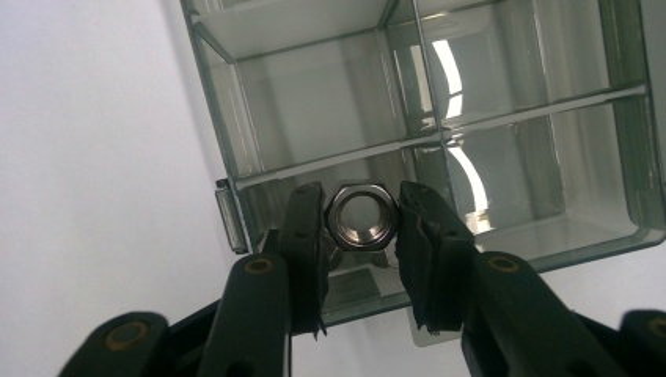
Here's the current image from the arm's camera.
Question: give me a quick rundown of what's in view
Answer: A black two-finger gripper is holding a shiny metal hex nut between its fingertips. Below it is a clear greyish plastic box split into compartments, sitting on a plain white surface.

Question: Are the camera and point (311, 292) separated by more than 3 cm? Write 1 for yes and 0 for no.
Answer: 1

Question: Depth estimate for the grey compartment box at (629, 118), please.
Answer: It's 10.9 cm away.

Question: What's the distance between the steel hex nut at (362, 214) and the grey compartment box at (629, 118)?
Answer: That's roughly 9.5 cm.

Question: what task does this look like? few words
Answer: moving a nut to or from a divided box

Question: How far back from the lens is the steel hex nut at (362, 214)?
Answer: Close to 8.8 cm.

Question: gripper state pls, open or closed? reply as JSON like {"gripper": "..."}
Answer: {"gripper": "closed"}

